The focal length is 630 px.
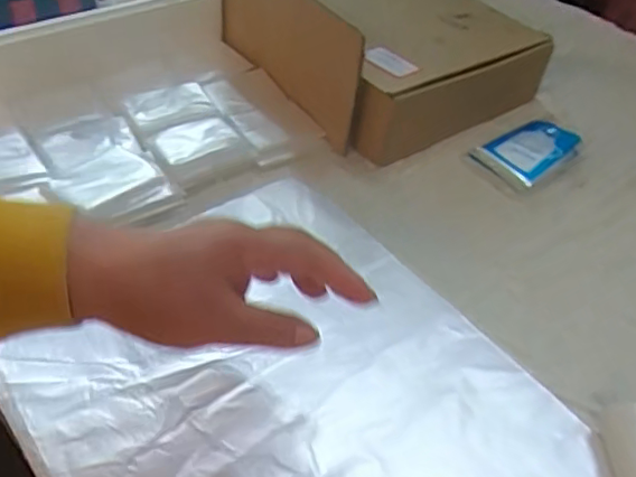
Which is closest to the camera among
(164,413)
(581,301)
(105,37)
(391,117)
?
(164,413)

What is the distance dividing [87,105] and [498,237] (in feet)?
1.376

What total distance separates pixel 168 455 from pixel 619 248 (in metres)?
0.421

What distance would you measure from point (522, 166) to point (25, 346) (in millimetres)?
463

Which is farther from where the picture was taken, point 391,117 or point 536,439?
point 391,117

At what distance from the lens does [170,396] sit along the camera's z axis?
1.403 feet

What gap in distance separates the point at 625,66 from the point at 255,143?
49.5 centimetres

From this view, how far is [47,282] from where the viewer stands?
0.970 ft

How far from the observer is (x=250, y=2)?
663 mm

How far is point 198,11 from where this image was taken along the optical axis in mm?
704

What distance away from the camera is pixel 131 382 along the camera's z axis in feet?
1.426

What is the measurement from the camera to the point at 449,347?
47.0cm

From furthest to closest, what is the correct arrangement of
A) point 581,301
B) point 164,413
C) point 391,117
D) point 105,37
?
point 105,37
point 391,117
point 581,301
point 164,413

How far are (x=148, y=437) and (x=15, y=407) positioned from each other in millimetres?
89

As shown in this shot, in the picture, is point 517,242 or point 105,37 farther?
point 105,37

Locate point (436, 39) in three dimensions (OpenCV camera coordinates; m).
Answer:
(0.124, -0.208, 0.659)

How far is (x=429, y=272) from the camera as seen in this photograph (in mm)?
541

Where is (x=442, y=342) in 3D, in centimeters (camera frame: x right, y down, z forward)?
(9.4, 7.8, 47.3)

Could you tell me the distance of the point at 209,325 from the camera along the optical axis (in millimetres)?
322

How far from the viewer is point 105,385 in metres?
0.430

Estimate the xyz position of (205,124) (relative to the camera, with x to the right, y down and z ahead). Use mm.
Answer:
(-109, -110, 609)

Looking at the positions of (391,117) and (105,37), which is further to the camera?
(105,37)

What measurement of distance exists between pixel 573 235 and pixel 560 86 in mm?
259
